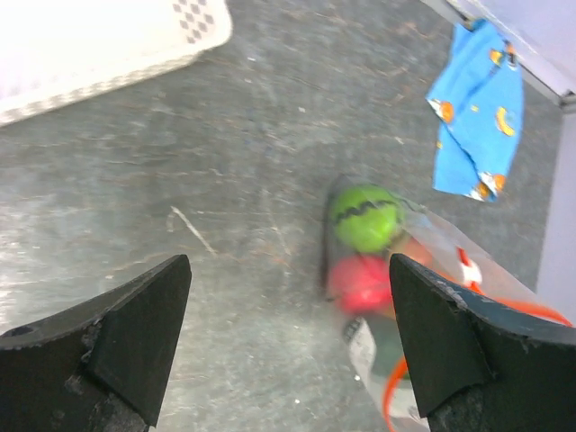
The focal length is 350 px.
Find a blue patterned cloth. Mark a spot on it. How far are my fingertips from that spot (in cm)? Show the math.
Where the fingertips would meet: at (287, 260), depth: about 14.9 cm
Blue patterned cloth: at (477, 96), depth: about 56.6 cm
Ahead = object depth - fingertip depth = 56.6 - 14.9 = 41.7 cm
Right of the fingertips: about 30.2 cm
Down from the fingertips: about -21.2 cm
Distance = sqrt(ahead^2 + right^2 + down^2) = sqrt(41.7^2 + 30.2^2 + (-21.2)^2) = 55.7 cm
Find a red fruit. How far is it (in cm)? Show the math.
Location: (358, 281)
Opposite edges: (355, 256), (362, 312)
Apparent size = sqrt((362 - 355)^2 + (312 - 256)^2) = 56 px
Real size: about 6.1 cm
Depth = focal length * real size / apparent size = 350 * 6.1 / 56 = 38.1 cm
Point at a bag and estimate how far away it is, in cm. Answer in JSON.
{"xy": [371, 224], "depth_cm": 37.8}
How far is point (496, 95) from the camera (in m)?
0.58
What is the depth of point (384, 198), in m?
0.39
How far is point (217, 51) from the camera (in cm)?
36.0
